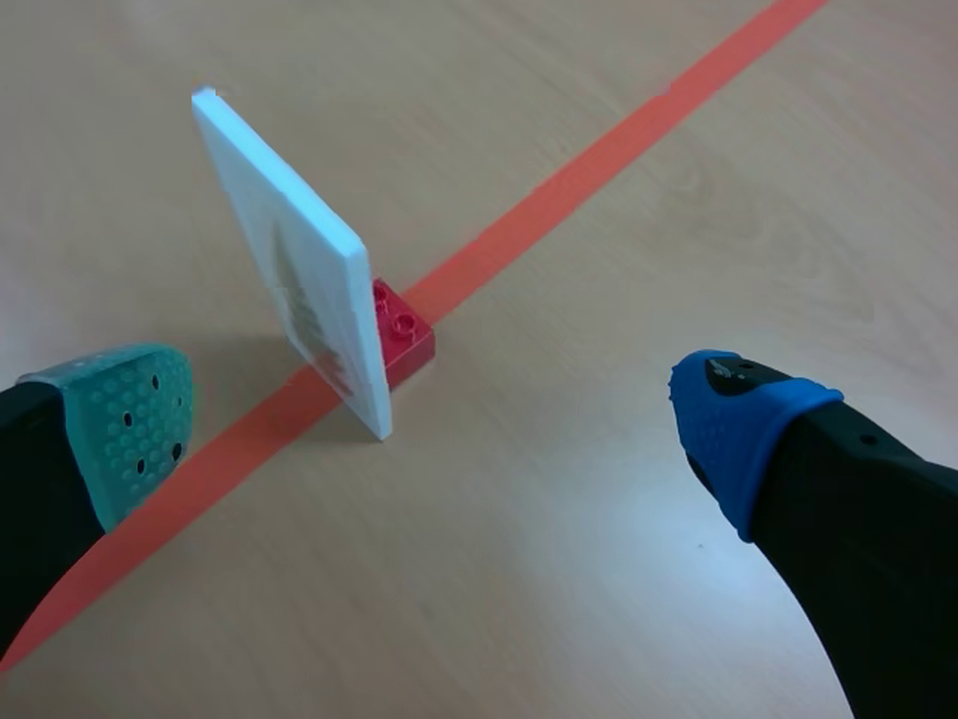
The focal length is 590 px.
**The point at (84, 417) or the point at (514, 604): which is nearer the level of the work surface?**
The point at (514, 604).

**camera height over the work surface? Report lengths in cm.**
About 21.4 centimetres.

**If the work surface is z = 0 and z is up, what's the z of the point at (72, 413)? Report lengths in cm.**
About 12.7 centimetres.

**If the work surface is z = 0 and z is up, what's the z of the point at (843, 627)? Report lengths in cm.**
About 13.2 centimetres.

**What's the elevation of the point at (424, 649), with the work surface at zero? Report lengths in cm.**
About 0.0 centimetres.

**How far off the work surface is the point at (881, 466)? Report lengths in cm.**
About 14.9 centimetres.

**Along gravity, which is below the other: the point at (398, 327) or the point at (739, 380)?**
The point at (398, 327).

